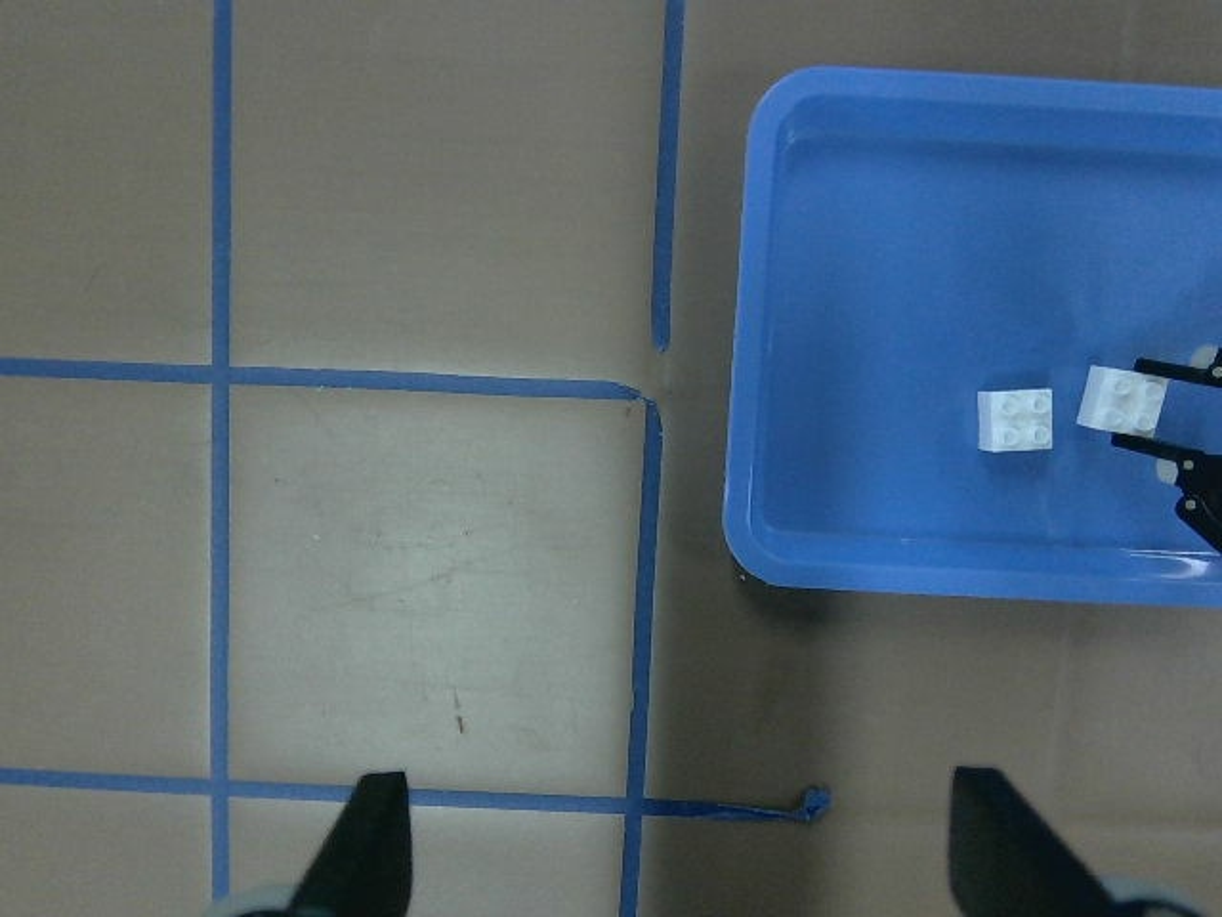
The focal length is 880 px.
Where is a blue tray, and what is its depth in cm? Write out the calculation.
Position in the image: (957, 234)
Edges: (971, 593), (995, 78)
Size in pixels = √((995 - 971)² + (593 - 78)²) = 516 px
Real size ≈ 26.2 cm
Depth = focal length × real size / size in pixels = 880 × 26.2 / 516 = 44.7 cm
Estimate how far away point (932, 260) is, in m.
0.478
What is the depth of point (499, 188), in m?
0.478
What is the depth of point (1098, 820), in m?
0.510
